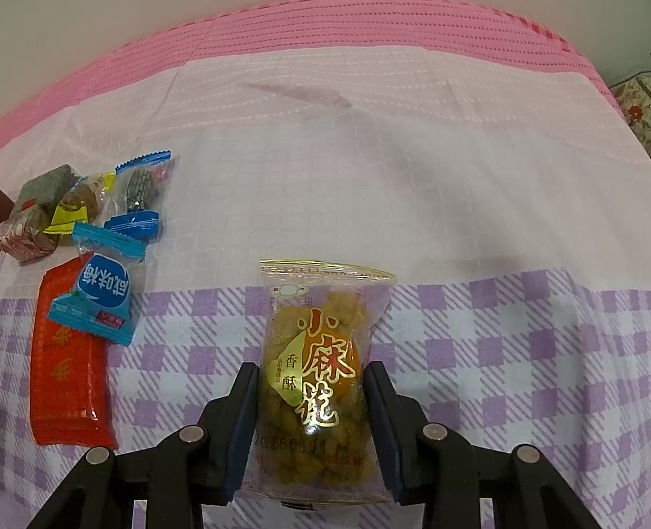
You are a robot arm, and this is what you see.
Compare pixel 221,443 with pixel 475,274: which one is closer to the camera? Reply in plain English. Looks like pixel 221,443.
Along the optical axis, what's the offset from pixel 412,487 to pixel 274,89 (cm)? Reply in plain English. By about 15.5cm.
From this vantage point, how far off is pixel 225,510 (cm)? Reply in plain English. The camera is 9.9cm from pixel 225,510.
